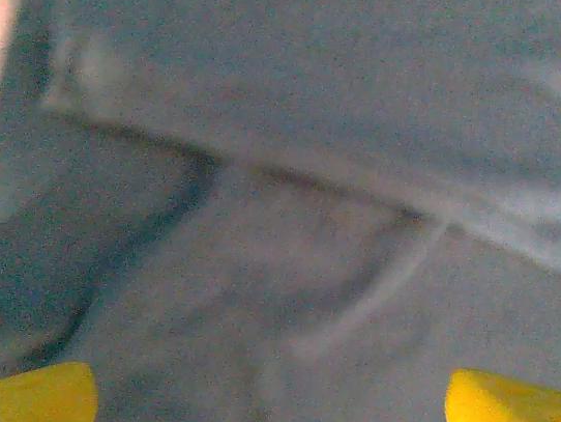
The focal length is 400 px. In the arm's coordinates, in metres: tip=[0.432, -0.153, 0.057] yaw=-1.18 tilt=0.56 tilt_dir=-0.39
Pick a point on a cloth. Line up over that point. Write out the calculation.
Cloth: pixel (271, 317)
Where the gripper would land: (215, 332)
Error right in the image ≈ 0.020 m
Error up in the image ≈ 0.002 m
Image right, in the arm's axes = (cos(yaw), sin(yaw)) = (cos(-1.18), sin(-1.18)) = (0.381, -0.925)
Image up, in the arm's axes = (-sin(yaw), cos(yaw)) = (0.925, 0.381)
Move = error right × image right + error up × image up = 0.020 × (0.381, -0.925) + 0.002 × (0.925, 0.381) = (0.009, -0.018) m
Target = tip + move = (0.432, -0.153) + (0.009, -0.018) = (0.441, -0.171) m
Length of the move = √(0.009² + (-0.018)²) = 0.02012 m
Already lined up (within 0.02 m)? 0.02012 ≥ 0.02, so no
